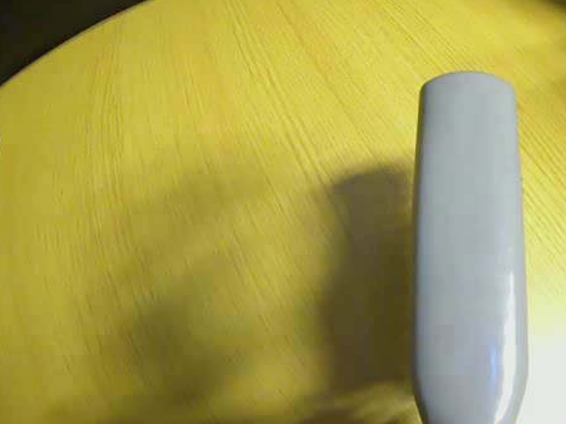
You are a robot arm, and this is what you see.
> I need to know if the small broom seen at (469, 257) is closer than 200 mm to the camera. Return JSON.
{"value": true}
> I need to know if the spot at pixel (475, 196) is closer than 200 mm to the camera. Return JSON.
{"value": true}
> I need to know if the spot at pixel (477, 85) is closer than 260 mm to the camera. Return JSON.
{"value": true}
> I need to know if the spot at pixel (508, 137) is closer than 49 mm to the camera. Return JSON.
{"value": false}
